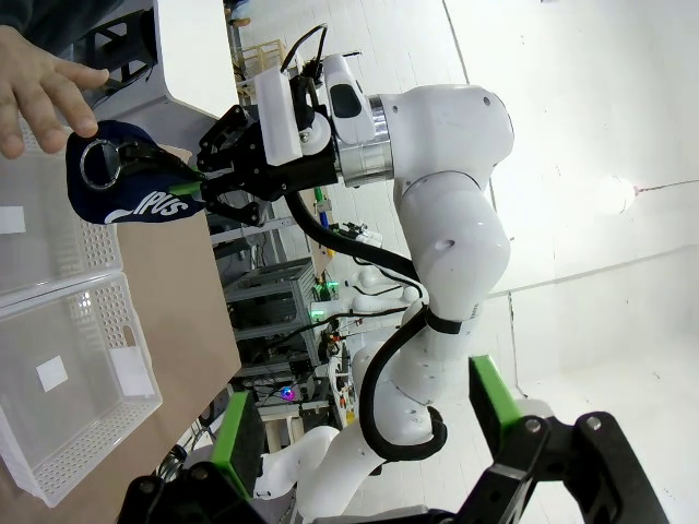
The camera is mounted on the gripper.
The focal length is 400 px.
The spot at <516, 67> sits 130.8 in from the camera.
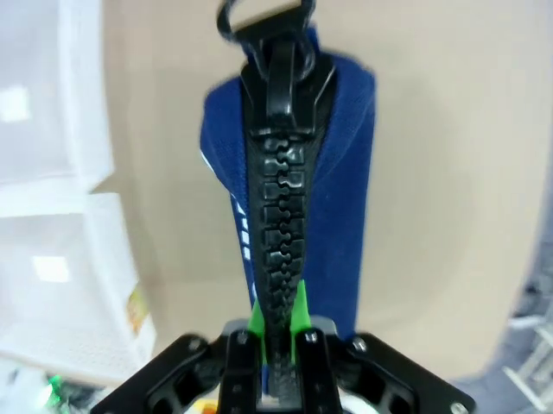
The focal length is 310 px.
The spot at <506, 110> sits 10.1 in from the camera.
